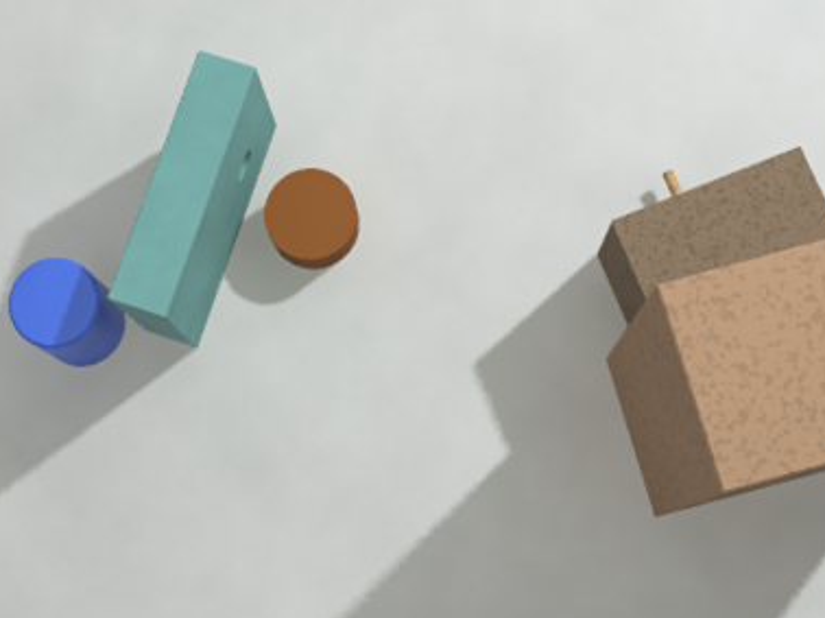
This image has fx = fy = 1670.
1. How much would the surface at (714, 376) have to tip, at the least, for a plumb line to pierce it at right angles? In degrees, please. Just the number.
0
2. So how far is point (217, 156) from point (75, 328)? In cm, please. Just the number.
9.6
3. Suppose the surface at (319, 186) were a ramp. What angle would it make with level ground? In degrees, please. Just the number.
0
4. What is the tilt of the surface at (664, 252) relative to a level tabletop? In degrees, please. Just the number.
0
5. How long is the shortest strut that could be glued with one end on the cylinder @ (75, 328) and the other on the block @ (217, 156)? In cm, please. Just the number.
0.9
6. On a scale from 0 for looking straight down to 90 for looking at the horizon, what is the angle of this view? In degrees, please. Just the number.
9
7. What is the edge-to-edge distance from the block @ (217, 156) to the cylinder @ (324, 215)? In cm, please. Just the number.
1.1
